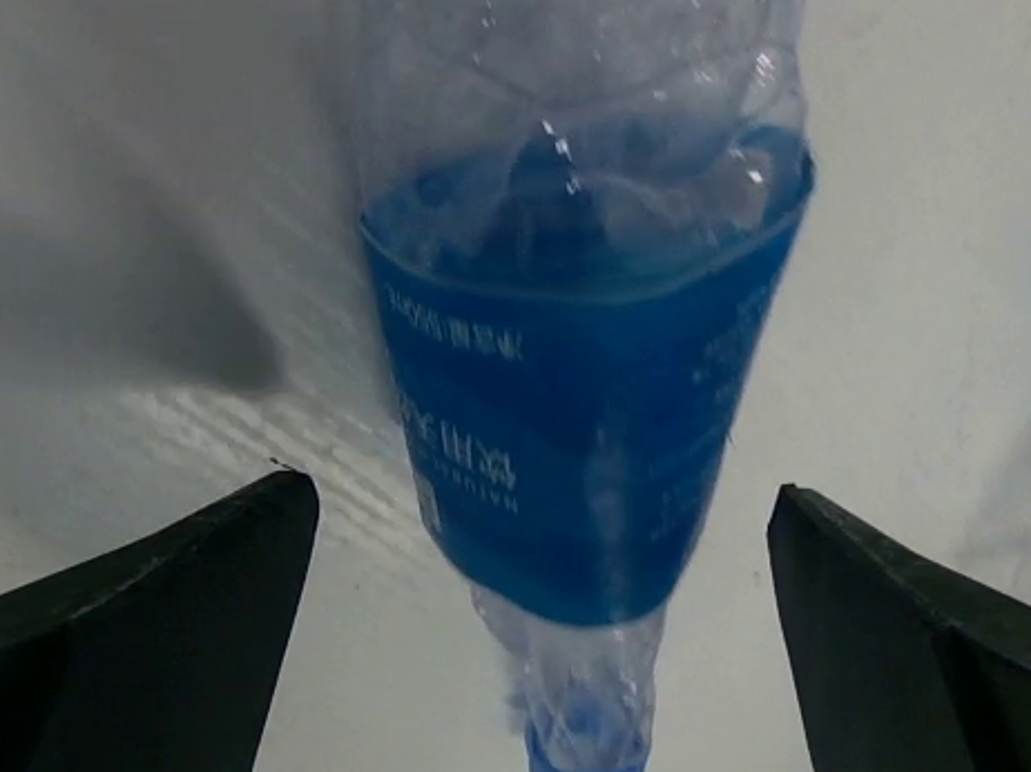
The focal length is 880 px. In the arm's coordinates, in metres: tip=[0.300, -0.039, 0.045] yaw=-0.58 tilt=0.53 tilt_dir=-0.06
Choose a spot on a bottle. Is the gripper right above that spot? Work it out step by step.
Bottle: at (574, 393)
Going straight down, the gripper lands at: (537, 498)
Gap right in the picture ≈ -0.002 m
Gap up in the picture ≈ 0.034 m
Picture right, in the arm's axes = (cos(yaw), sin(yaw)) = (cos(-0.58), sin(-0.58)) = (0.836, -0.548)
Picture up, in the arm's axes = (-sin(yaw), cos(yaw)) = (0.548, 0.836)
Move = gap right · picture right + gap up · picture up = -0.002 · (0.836, -0.548) + 0.034 · (0.548, 0.836) = (0.017, 0.030) m
Target = tip + move = (0.300, -0.039) + (0.017, 0.030) = (0.317, -0.009) m
Length of the move = √(0.017² + 0.030²) = 0.034 m
Lined up (within 0.02 m)? 0.034 ≥ 0.02, so no
